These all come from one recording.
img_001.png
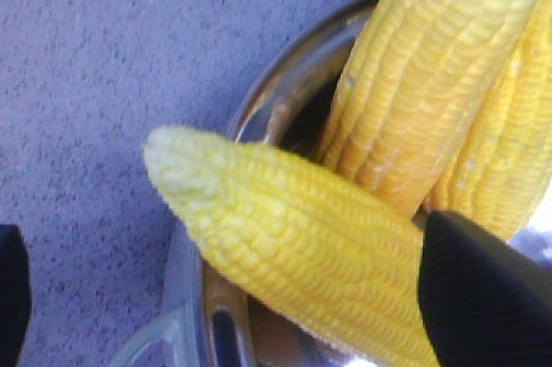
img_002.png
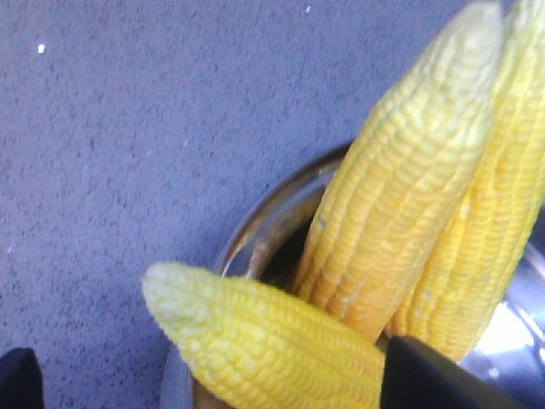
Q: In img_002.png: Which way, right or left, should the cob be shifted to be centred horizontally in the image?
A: left
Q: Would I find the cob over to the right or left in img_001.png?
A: right
